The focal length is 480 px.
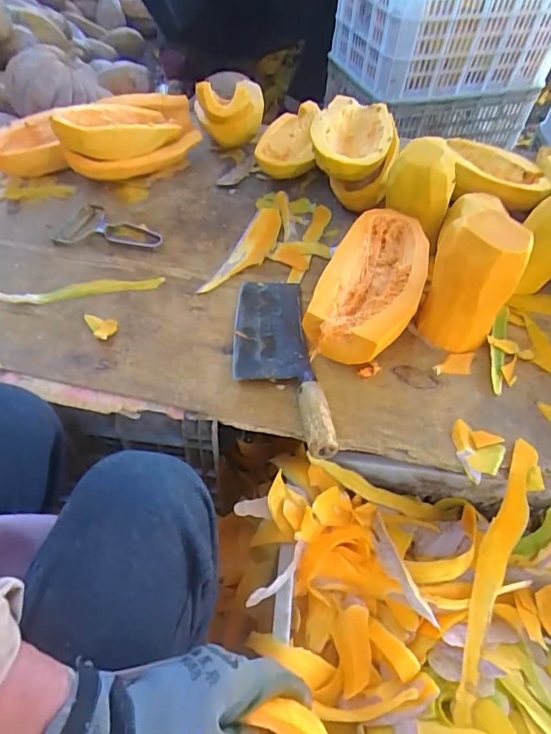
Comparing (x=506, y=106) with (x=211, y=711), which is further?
(x=506, y=106)

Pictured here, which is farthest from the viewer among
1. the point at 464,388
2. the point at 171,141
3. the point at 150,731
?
the point at 171,141

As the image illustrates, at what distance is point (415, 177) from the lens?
584mm

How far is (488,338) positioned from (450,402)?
0.10m

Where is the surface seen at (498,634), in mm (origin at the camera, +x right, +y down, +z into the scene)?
(225, 270, 481)

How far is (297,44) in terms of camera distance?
3.667 ft

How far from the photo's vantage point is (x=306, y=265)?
0.63 m

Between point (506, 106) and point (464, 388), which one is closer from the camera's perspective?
point (464, 388)

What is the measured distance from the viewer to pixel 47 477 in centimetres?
46.2

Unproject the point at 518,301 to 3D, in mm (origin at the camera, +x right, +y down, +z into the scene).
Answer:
(305, -83, 597)

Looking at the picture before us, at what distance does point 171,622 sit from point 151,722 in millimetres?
67

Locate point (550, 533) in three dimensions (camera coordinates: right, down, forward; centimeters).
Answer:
(31.8, 19.3, 55.0)

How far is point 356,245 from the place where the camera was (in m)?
0.57

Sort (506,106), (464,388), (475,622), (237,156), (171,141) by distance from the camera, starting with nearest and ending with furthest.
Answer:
(475,622)
(464,388)
(171,141)
(237,156)
(506,106)

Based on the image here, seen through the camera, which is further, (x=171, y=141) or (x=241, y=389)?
(x=171, y=141)

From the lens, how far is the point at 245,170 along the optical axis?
74.3 cm

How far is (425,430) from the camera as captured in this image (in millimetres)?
485

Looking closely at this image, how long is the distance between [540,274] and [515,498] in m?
0.30

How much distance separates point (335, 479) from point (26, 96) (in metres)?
1.23

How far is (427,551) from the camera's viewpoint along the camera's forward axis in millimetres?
545

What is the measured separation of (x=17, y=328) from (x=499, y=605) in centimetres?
60.9

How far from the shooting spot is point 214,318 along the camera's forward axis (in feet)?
1.87

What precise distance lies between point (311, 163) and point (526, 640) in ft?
2.12
